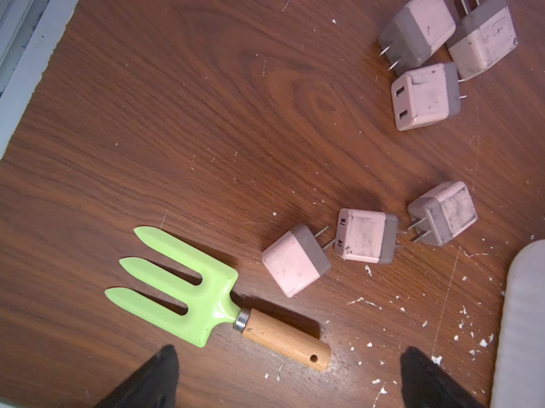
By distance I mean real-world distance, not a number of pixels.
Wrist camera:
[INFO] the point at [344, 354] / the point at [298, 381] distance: 51 millimeters
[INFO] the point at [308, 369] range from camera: 215 millimeters
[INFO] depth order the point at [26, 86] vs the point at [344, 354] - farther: the point at [344, 354]
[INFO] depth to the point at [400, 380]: 227 millimeters
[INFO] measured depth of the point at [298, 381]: 214 millimeters
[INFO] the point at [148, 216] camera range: 193 millimeters
